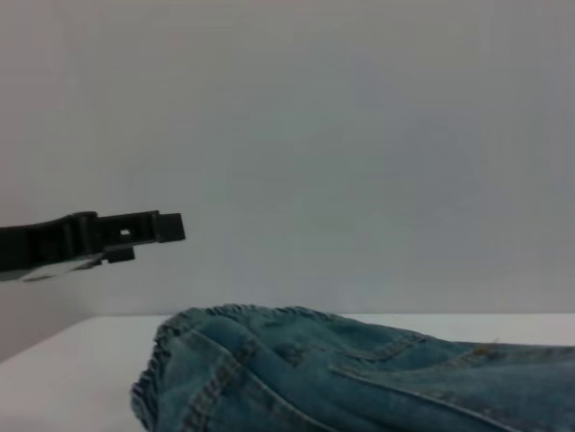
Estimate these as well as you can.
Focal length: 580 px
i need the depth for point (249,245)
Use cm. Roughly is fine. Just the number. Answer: 59
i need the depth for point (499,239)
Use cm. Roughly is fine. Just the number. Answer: 42
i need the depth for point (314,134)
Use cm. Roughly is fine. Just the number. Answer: 50
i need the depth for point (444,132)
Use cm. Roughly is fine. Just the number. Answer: 42
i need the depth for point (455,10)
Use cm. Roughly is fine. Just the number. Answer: 39
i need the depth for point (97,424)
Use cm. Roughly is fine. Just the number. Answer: 46
